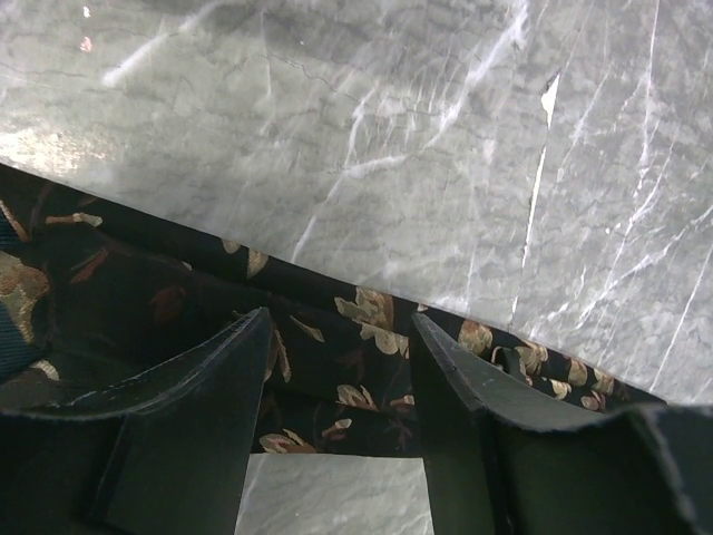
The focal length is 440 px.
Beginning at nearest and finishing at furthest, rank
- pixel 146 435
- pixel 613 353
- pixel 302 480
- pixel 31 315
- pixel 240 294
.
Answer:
pixel 146 435, pixel 31 315, pixel 240 294, pixel 302 480, pixel 613 353

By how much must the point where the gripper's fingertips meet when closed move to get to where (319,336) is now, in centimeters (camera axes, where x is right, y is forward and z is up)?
(-0.7, 1.4, -0.7)

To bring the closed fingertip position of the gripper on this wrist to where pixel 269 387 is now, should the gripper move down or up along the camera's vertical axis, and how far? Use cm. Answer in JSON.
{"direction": "down", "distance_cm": 2.5}

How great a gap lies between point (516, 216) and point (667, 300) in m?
0.171

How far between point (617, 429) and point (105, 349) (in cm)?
13.0

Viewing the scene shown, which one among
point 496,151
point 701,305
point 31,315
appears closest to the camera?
point 31,315

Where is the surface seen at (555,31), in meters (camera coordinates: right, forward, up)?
(0.099, 0.213, 0.118)

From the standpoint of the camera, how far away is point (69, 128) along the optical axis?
0.125 metres

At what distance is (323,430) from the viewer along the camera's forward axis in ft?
0.574

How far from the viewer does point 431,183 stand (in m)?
0.190

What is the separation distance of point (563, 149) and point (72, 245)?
0.225m

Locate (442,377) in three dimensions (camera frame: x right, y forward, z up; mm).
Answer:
(19, 95, -23)

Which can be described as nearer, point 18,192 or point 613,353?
point 18,192

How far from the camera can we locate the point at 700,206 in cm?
30.8

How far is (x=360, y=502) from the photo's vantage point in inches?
7.77

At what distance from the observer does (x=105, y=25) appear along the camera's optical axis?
0.412 feet

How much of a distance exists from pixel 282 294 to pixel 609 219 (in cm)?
20.7

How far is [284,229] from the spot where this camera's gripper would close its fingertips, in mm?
40

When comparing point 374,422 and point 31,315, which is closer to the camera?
point 31,315

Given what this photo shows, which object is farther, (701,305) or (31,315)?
(701,305)

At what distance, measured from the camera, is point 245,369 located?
12.1 cm

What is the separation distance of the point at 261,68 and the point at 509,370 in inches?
6.60

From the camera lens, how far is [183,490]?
7.9 cm

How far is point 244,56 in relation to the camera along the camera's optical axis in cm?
14.5

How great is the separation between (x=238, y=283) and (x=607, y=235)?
0.222 meters

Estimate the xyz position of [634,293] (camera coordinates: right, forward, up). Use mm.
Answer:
(183, 283, -15)

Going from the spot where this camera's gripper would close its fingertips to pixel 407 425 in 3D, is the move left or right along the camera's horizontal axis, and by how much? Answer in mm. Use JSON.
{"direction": "right", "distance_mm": 29}
